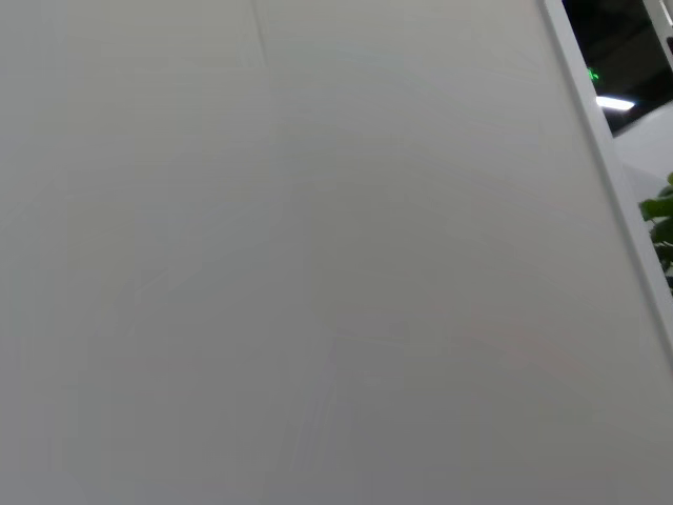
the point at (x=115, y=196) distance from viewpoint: 0.502 meters
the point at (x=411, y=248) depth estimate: 0.598 meters
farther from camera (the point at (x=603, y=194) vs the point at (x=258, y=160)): The point at (x=603, y=194)
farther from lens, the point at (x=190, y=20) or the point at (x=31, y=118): The point at (x=190, y=20)
